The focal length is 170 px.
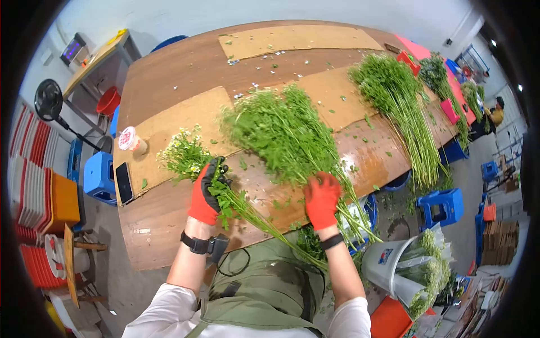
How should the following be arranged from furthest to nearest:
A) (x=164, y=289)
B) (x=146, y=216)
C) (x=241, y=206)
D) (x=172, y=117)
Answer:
1. (x=172, y=117)
2. (x=146, y=216)
3. (x=241, y=206)
4. (x=164, y=289)

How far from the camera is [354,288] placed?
30.6cm

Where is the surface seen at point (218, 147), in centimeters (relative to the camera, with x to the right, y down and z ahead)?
(-17.9, -8.5, 56.5)

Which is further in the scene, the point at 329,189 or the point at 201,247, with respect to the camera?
the point at 329,189

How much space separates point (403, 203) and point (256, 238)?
159.9 centimetres

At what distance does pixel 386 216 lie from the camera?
1.301 m

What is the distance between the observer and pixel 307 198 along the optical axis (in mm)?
460

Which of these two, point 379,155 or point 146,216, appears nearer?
point 146,216

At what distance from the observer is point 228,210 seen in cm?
38.0

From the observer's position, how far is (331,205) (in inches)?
17.22

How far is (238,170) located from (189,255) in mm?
315

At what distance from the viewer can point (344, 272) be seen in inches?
13.24

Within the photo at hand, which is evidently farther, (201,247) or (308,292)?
(308,292)

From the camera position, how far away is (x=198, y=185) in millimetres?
350

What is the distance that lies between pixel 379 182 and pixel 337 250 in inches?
14.51

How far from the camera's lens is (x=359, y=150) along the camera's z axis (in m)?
0.615

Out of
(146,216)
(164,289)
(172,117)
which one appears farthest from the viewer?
(172,117)

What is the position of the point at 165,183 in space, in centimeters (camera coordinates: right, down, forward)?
(-37.7, 4.0, 52.9)

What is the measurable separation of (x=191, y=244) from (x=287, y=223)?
30.6cm

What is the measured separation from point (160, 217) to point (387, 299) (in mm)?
1875

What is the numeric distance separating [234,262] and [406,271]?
1.138 m

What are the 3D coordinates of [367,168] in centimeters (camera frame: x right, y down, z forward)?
(37.2, -1.5, 59.7)

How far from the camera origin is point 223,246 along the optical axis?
35.6cm
